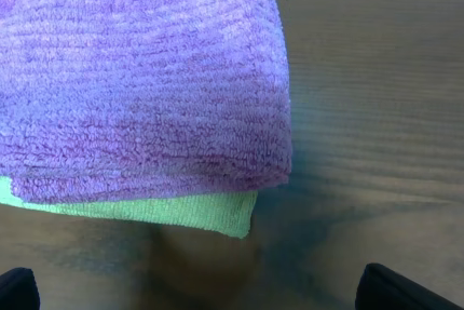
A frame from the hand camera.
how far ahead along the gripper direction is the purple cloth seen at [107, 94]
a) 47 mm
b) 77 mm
b)
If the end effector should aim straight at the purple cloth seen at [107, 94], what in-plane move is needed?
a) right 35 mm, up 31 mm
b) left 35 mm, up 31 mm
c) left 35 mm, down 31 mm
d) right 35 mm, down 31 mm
b)
